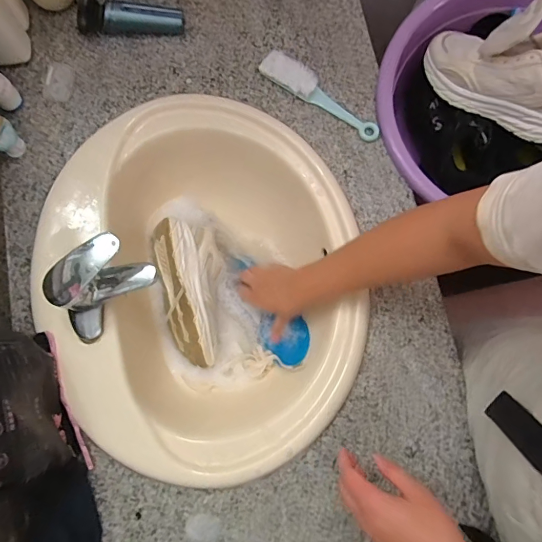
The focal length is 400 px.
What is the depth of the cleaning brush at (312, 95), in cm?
59.0
